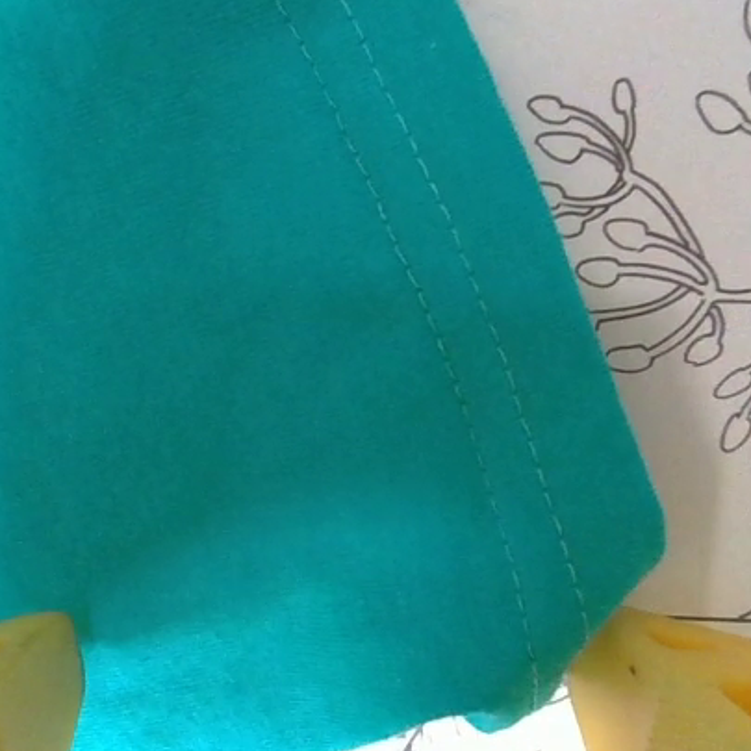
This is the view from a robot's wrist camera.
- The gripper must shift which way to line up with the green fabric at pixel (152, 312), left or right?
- Left
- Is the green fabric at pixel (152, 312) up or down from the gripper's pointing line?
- Up
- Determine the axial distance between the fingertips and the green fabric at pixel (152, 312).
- 0.4 in
